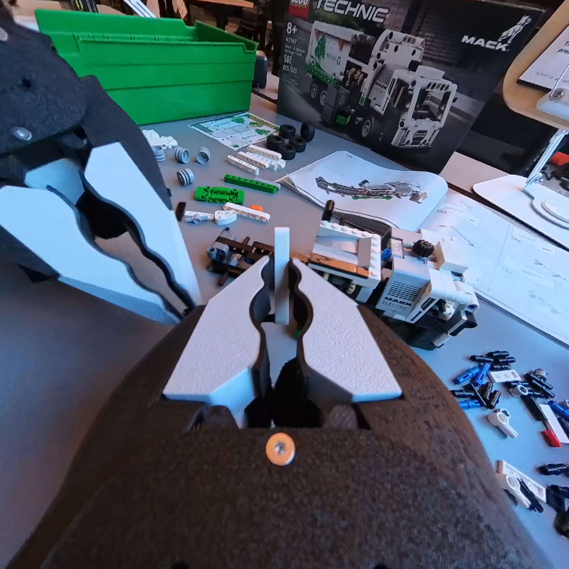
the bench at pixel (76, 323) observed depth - 18 centimetres
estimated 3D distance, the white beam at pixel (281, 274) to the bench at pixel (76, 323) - 16 centimetres
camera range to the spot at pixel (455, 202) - 34 centimetres
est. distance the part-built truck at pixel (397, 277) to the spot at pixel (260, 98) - 60 centimetres
